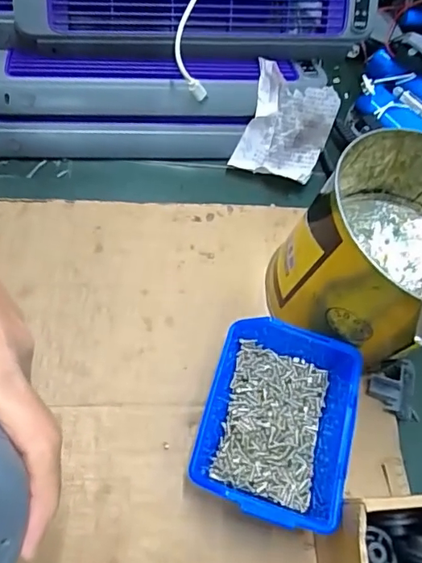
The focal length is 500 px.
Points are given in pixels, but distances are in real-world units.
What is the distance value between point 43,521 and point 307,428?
0.19 meters

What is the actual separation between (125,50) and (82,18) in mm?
41

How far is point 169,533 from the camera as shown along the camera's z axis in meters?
0.32

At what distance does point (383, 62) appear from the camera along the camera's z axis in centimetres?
47.3

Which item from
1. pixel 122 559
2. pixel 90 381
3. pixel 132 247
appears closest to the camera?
pixel 122 559

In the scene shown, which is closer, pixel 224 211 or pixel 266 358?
pixel 266 358

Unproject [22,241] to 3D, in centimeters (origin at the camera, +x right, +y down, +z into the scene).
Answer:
(-14.8, -3.2, 37.5)

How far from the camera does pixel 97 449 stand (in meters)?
0.33

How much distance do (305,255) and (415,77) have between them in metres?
0.25

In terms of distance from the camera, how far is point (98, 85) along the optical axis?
389 millimetres

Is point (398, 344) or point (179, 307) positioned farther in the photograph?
point (179, 307)

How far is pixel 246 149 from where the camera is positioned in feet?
1.42

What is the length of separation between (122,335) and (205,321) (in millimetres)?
62

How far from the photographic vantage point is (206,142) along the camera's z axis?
1.396 ft

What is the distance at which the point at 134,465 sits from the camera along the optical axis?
0.33 m

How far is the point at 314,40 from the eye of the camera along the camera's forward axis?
41.6cm

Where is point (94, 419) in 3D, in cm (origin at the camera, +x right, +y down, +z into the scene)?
(-7.8, 8.9, 33.2)

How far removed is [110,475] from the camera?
1.052 feet

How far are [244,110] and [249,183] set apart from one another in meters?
0.06

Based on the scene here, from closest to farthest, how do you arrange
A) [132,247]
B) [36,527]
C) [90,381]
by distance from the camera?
[36,527], [90,381], [132,247]

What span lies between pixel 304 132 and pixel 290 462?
25.5 cm

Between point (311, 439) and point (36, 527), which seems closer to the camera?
point (36, 527)

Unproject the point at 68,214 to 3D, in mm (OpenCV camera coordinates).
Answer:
(-116, -56, 390)
